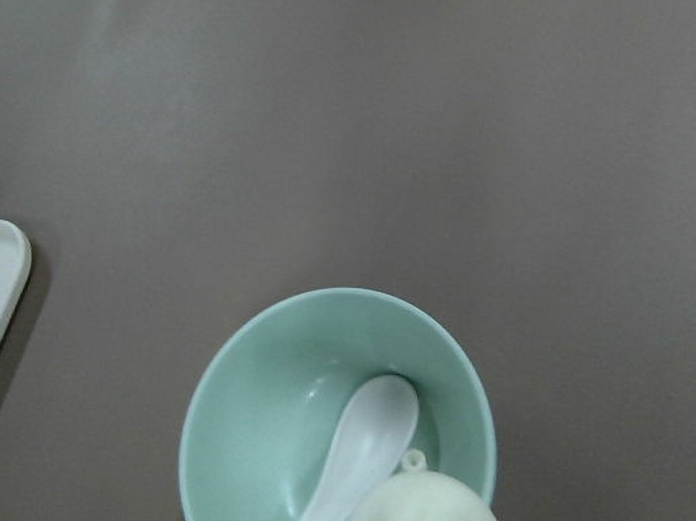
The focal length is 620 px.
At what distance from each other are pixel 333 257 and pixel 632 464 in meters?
0.18

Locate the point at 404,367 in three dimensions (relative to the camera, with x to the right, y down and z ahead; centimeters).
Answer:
(2.6, 5.0, 28.5)

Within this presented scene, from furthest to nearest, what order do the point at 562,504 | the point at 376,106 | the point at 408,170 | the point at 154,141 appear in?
1. the point at 154,141
2. the point at 376,106
3. the point at 408,170
4. the point at 562,504

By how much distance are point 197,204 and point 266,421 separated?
0.15 metres

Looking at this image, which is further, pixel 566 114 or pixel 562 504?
pixel 566 114

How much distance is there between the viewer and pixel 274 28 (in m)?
0.42

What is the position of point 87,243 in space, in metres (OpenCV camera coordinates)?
(-0.169, -0.011, 0.408)

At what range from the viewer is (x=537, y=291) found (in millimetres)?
299

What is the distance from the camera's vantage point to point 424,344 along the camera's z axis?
0.855 feet

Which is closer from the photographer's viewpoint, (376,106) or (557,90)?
(557,90)

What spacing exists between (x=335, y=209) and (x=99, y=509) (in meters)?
0.21

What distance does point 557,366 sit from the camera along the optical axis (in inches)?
11.17

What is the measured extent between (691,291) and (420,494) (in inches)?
6.82

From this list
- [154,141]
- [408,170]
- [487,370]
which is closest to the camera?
[487,370]

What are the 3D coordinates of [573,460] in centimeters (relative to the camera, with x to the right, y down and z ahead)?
(9.9, 8.7, 26.7)

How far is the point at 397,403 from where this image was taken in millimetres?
292

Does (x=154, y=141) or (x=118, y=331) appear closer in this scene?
(x=118, y=331)

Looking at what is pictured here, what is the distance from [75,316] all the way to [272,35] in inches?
8.80

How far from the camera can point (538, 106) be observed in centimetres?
33.7

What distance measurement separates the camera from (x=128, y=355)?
0.36 metres

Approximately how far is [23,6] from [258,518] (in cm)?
47.7

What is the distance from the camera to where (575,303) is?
29.1 cm

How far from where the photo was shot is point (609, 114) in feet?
1.05
